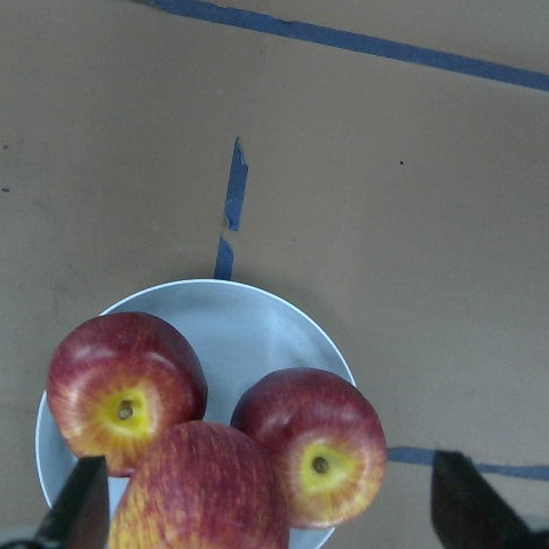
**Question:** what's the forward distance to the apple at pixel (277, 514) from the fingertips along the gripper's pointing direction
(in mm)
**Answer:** 37

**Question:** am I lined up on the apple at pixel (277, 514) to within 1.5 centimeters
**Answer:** No.

